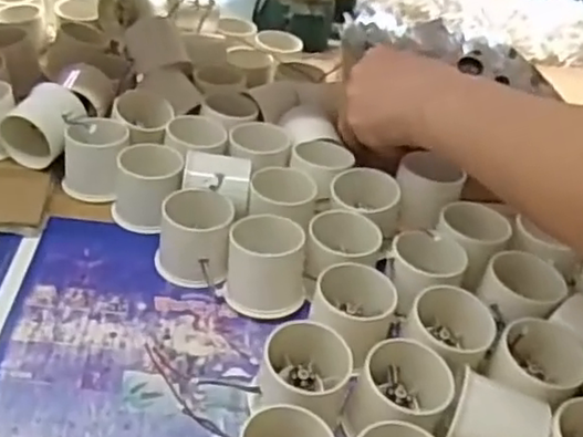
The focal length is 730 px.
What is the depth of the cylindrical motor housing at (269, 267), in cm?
49.1
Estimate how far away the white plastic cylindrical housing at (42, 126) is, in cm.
60.2
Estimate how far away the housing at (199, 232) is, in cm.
51.9
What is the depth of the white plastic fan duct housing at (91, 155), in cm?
58.0
